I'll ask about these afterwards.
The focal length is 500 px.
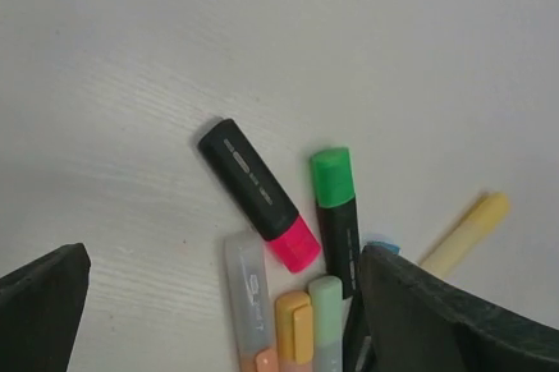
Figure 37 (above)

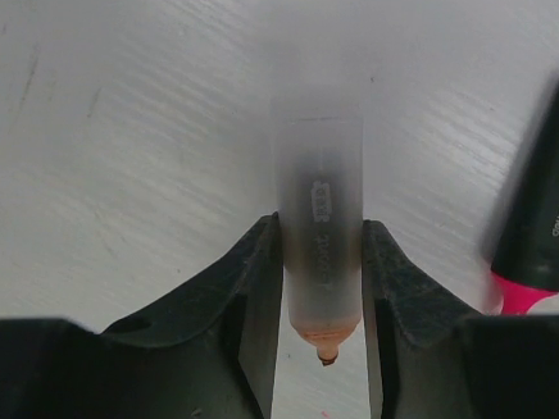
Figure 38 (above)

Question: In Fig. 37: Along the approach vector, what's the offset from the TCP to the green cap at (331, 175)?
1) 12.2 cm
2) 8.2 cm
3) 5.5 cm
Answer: 1

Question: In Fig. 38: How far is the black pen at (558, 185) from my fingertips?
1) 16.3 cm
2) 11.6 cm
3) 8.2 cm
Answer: 3

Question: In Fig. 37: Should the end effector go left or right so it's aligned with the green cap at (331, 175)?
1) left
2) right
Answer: 2

